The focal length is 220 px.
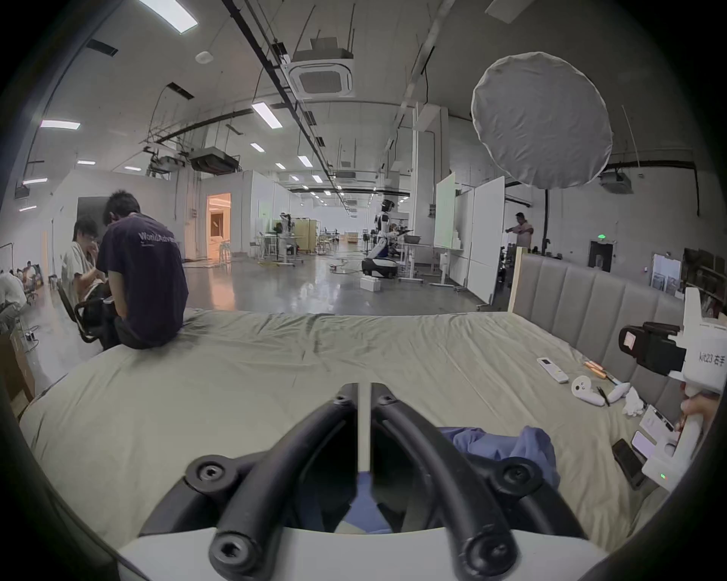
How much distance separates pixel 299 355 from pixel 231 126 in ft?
25.14

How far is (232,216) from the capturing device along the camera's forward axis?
230.54 inches

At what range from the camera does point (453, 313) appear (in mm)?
2497

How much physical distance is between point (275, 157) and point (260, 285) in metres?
5.50

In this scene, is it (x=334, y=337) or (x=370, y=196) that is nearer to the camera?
(x=334, y=337)

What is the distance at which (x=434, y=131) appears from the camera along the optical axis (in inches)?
195.49

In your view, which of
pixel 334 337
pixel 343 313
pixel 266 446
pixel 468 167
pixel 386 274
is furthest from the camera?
pixel 468 167

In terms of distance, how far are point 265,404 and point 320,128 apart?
7.86 metres

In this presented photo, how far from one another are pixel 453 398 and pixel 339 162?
329.31 inches

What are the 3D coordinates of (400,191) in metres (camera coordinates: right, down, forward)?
(1.221, -3.378, 6.758)

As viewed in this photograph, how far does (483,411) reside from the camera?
0.41 m

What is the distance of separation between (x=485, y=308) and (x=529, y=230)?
2.38 metres

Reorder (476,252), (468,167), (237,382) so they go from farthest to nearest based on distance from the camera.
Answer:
1. (468,167)
2. (476,252)
3. (237,382)

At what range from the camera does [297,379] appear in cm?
52.5

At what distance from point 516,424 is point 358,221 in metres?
7.21

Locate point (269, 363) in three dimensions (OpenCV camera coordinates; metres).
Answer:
(-0.280, 0.214, 0.577)

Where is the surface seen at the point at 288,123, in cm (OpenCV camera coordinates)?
(-223.2, -495.2, 485.1)

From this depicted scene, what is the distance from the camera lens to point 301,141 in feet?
18.88

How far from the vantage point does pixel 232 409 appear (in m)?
0.38

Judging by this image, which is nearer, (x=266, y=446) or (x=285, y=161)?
(x=266, y=446)

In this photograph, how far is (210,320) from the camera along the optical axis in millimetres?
823

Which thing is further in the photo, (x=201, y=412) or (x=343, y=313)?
(x=343, y=313)

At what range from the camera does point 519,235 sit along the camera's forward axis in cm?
362.5
